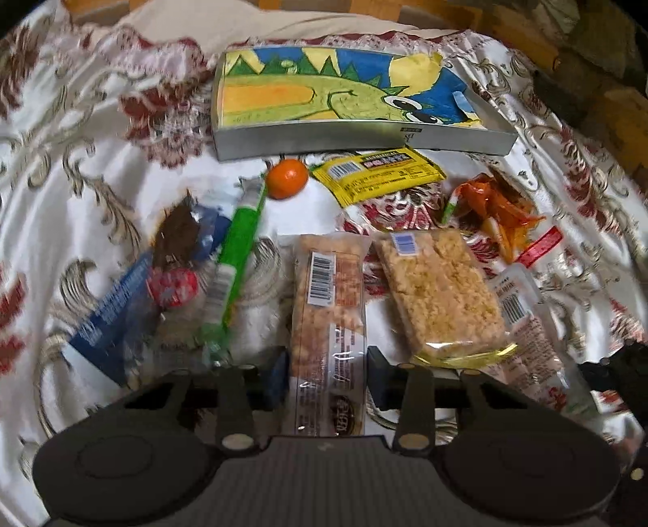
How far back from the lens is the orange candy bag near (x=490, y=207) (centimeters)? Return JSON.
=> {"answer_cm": 21.8}
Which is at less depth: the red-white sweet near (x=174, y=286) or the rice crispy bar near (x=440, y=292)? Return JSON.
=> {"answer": "red-white sweet"}
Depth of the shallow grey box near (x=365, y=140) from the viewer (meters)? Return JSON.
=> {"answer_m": 0.259}
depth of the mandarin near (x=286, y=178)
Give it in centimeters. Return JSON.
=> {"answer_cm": 21.0}
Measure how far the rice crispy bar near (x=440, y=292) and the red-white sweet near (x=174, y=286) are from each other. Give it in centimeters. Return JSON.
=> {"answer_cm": 16.1}
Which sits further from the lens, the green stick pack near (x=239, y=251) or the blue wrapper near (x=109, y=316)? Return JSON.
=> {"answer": "green stick pack"}
